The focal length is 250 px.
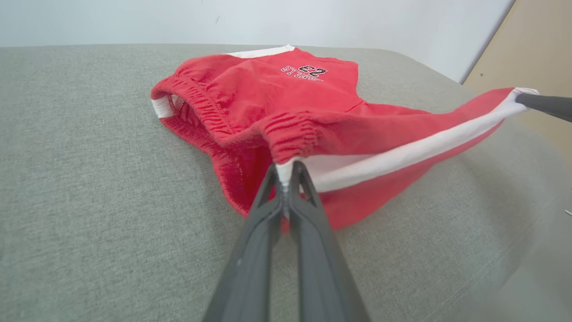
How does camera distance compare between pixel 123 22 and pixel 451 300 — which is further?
pixel 123 22

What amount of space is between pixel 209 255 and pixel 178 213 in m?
0.037

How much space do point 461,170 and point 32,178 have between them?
400mm

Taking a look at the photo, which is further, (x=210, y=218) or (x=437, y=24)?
(x=437, y=24)

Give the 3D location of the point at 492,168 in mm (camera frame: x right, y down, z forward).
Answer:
(263, 10, 314)

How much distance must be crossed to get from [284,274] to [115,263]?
0.102 meters

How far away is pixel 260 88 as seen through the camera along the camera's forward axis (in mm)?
217

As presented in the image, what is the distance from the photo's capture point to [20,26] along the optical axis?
1.366 ft

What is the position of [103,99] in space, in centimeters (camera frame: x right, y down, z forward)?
(-17.5, -5.9, 23.7)

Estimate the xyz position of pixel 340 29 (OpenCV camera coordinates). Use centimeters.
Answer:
(16.6, -39.8, 75.7)

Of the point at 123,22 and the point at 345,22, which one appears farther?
the point at 345,22

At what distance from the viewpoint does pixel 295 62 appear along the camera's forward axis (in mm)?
386

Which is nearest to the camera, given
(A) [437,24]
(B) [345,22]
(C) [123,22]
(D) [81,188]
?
(D) [81,188]

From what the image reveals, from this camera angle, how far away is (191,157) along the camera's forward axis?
0.679 ft

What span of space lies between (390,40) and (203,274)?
38.42 inches

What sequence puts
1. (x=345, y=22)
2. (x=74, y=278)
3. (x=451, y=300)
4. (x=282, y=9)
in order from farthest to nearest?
(x=345, y=22)
(x=282, y=9)
(x=451, y=300)
(x=74, y=278)

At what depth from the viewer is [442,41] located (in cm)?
101.9

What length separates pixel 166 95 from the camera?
0.700 ft

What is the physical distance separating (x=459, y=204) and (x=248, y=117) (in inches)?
8.97

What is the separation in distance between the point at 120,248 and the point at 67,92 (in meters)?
0.185

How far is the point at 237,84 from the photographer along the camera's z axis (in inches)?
8.39

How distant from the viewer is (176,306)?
137mm

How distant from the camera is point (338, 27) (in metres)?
0.748
